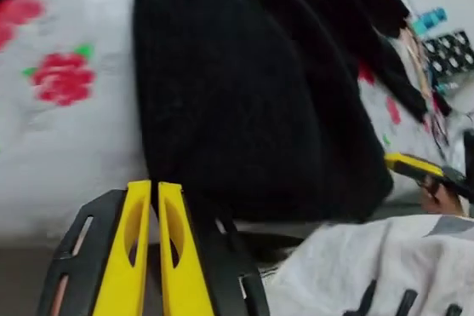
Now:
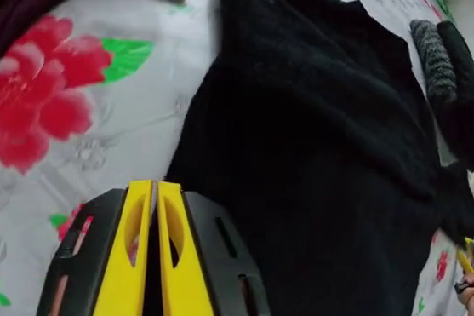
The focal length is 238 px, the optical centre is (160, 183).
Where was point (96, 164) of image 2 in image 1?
[58, 29]
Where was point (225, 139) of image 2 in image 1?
out of view
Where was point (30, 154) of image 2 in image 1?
[4, 38]
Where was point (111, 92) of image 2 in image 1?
out of view
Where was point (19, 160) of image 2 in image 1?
out of view
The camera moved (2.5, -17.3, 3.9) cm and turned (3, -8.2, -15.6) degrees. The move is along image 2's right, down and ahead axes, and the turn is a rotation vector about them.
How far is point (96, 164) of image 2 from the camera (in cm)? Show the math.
In image 1: (58, 29)
Lens distortion: too large to triangulate
Estimated depth ≈ 21.7 cm
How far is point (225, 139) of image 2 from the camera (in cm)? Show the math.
In image 1: out of view, so can't triangulate
Estimated depth ≈ 21.6 cm
